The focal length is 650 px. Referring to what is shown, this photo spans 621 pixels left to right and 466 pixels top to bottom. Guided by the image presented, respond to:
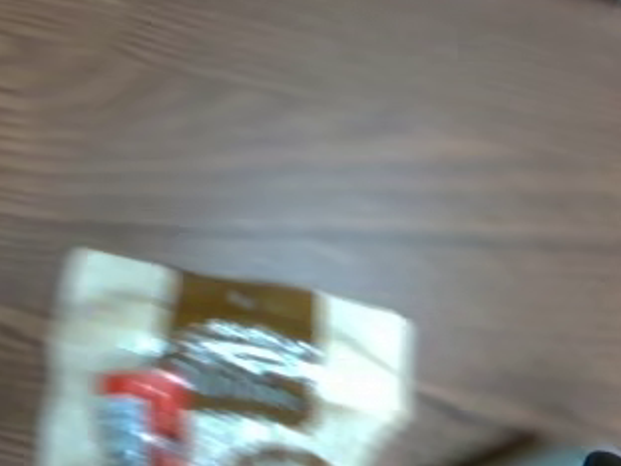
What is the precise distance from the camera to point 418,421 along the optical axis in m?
0.30

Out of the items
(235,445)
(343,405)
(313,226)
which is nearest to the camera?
(235,445)

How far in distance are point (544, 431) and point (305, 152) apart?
172 mm

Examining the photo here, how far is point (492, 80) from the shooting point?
13.27 inches

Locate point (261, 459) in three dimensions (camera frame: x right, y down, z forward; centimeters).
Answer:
(-2.0, 9.2, 25.8)

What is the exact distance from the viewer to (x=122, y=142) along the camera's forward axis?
0.954 feet

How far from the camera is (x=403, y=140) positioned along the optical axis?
322mm

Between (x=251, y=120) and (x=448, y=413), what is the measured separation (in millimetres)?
164

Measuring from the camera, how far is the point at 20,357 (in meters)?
0.27

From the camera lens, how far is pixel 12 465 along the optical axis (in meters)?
0.26

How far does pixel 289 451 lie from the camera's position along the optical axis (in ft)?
0.85

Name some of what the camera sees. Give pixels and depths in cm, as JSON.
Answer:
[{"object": "pouch", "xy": [215, 439], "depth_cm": 25.5}]

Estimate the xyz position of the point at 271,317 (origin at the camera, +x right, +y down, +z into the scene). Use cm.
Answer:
(-1.8, 3.7, 28.3)

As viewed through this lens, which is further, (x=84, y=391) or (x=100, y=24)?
(x=100, y=24)

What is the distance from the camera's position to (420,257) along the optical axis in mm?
316

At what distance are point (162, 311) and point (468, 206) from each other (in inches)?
6.10

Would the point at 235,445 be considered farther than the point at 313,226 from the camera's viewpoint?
No

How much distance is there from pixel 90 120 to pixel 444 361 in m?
0.20
